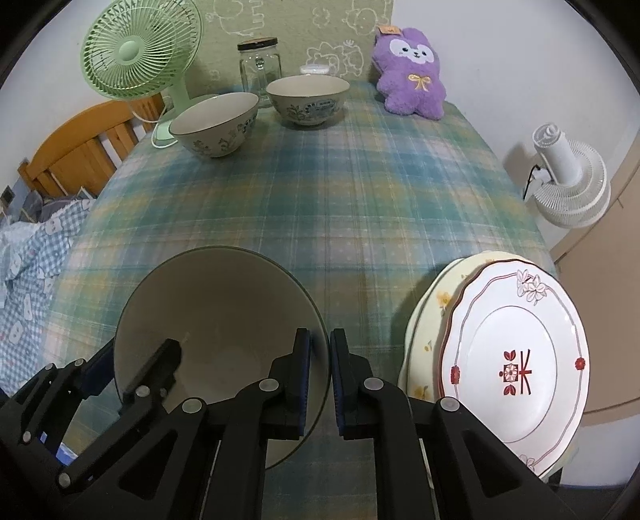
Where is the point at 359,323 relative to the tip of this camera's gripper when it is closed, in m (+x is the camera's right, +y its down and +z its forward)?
(0.031, 0.001, 0.059)

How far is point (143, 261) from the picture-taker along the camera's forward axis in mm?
220

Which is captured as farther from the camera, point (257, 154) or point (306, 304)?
point (257, 154)

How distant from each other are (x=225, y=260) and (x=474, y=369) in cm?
18.1

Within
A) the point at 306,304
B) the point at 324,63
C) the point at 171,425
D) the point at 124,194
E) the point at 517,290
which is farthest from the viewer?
the point at 324,63

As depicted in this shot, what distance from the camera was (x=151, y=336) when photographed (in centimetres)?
12.5

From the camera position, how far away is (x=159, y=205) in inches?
10.25

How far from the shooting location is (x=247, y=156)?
0.973ft

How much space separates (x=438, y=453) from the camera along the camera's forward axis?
5.2 centimetres

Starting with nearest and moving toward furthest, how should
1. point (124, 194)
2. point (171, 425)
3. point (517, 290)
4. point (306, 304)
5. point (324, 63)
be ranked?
point (171, 425) → point (306, 304) → point (517, 290) → point (124, 194) → point (324, 63)

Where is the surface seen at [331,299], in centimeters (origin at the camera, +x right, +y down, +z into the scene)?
(1.1, 2.0, 19.8)

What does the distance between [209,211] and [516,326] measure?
12.68 inches

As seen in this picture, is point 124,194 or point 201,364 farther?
point 124,194

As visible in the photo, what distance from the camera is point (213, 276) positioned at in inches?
5.42

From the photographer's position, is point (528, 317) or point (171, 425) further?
point (528, 317)

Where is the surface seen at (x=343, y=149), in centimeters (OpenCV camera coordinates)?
(3.3, -16.6, 29.7)

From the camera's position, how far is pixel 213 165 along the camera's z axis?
11.50 inches

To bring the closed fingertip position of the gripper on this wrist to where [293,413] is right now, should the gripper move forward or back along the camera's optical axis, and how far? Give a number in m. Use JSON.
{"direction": "back", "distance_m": 0.061}

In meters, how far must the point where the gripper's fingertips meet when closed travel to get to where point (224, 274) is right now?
0.068

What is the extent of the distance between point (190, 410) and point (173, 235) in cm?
22.8

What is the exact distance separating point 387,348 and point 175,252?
22.2 centimetres

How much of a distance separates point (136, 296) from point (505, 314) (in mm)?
264

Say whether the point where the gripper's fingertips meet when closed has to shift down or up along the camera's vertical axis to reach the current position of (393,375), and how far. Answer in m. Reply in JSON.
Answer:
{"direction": "down", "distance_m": 0.039}

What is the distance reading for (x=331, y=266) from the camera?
0.699ft

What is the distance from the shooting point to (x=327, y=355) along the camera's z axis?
0.109m

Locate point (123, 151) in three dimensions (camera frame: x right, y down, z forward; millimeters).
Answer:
(-600, -377, 508)

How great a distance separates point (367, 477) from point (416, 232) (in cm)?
22.2
